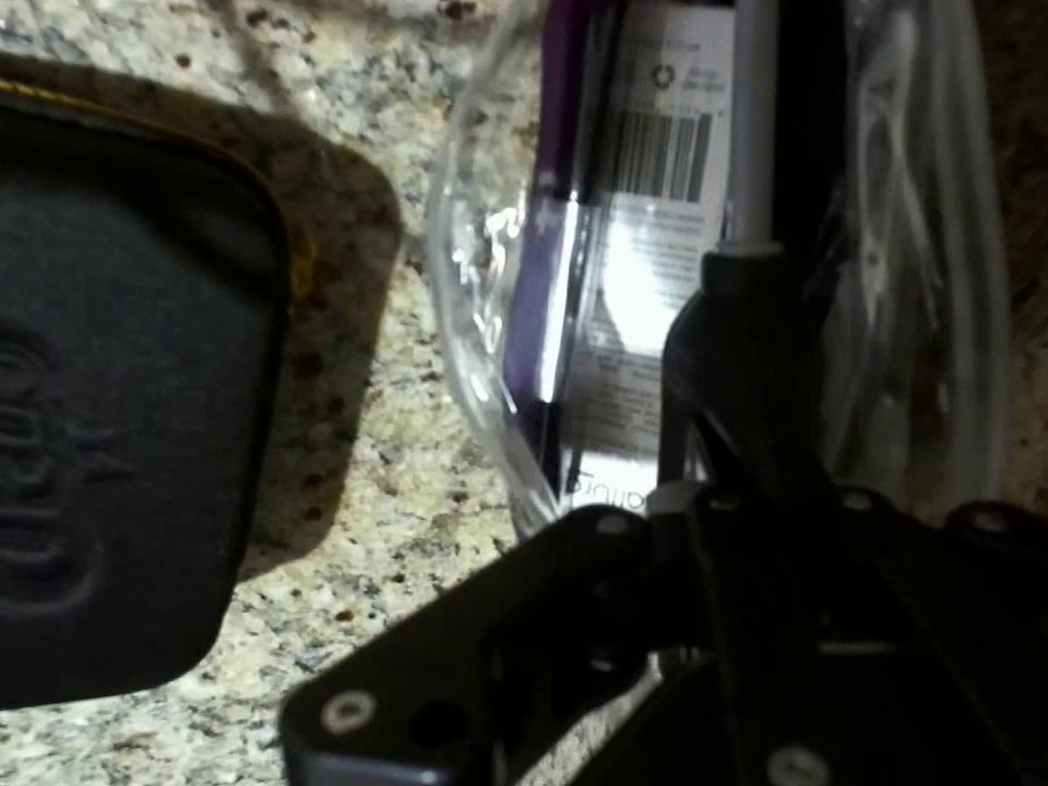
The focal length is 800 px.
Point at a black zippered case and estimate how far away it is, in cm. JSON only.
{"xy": [88, 415], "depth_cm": 16.3}
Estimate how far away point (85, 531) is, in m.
0.172
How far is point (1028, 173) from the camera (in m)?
0.226
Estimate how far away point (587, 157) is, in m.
0.171
